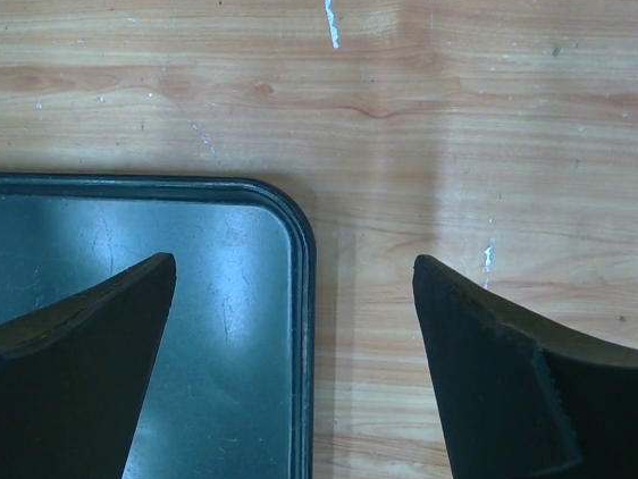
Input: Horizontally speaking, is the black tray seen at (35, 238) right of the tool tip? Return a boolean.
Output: false
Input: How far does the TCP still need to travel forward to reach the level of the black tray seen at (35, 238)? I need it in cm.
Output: roughly 7.3 cm
